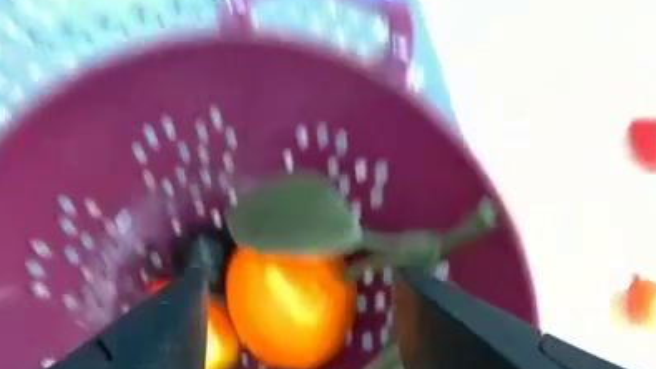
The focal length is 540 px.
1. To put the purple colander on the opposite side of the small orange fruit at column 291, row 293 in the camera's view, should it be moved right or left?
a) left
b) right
b)
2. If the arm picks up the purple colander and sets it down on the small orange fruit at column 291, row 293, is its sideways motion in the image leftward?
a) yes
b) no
b)
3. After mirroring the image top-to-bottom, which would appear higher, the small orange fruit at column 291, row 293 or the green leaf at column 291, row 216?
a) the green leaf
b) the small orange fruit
b)
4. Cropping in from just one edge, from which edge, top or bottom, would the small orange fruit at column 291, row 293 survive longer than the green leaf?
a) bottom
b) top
b)
